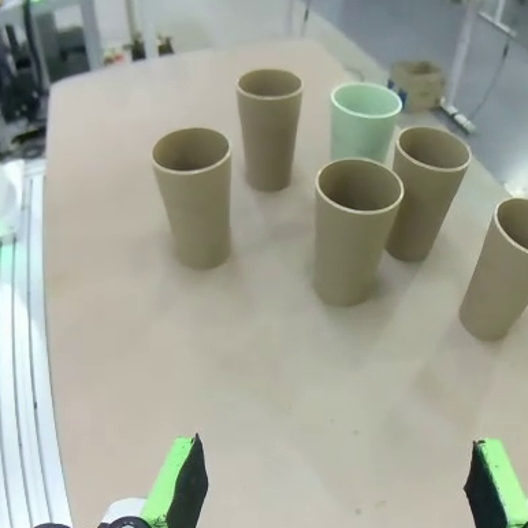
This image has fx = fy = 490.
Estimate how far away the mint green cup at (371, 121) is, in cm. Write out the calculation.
Real span ≈ 7.9 cm
Opposite edges: (331, 121), (396, 121)
Span in pixels = 396 − 331 = 65 px
Distance from the camera = focal length × real span / span in pixels = 490 × 7.9 / 65 = 59.6 cm
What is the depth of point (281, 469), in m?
0.463
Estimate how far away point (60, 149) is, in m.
0.754
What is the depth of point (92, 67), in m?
2.202
